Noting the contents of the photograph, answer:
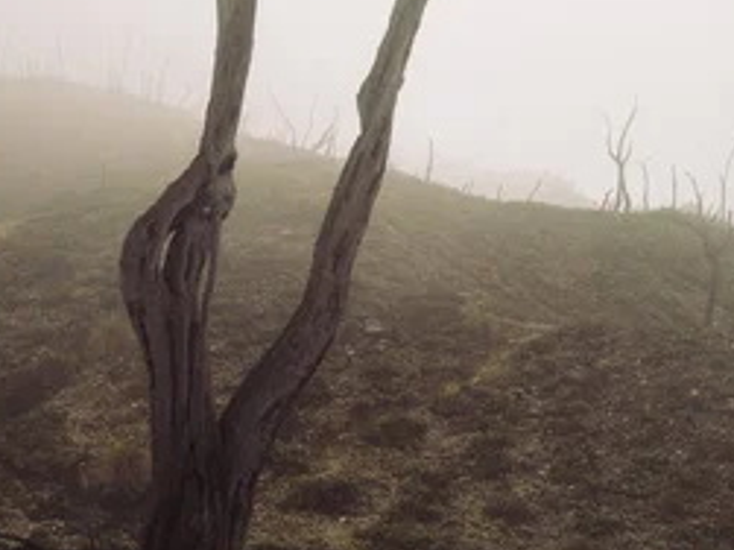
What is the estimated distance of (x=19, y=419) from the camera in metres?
20.9

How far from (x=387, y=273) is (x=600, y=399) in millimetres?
10984

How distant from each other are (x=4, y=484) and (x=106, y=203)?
23.1m

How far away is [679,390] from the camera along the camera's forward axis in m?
21.4

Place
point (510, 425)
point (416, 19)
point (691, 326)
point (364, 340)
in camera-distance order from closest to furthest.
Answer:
point (416, 19) < point (510, 425) < point (364, 340) < point (691, 326)

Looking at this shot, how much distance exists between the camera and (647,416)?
20.5 metres

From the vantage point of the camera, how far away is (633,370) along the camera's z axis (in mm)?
22567

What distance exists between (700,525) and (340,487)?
6.79 m

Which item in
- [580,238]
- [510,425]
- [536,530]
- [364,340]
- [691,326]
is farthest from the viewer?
[580,238]

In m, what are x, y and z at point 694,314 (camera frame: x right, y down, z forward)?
(12.58, 1.46, 33.44)

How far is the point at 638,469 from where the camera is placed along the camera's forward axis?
18626 millimetres

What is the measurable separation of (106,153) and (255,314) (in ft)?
110

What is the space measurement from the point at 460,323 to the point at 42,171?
3374cm

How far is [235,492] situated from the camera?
11669mm

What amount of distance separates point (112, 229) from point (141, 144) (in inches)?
1110

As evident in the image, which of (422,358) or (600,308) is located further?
(600,308)

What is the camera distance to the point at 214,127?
1107 cm

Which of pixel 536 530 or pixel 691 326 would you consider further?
pixel 691 326

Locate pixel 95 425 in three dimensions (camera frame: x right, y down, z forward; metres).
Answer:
(-5.95, 3.22, 20.27)

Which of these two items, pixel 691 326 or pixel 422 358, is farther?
pixel 691 326

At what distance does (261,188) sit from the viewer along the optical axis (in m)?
41.3

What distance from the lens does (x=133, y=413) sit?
20614 mm

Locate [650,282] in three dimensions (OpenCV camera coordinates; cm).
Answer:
(1169, 25, 3579)
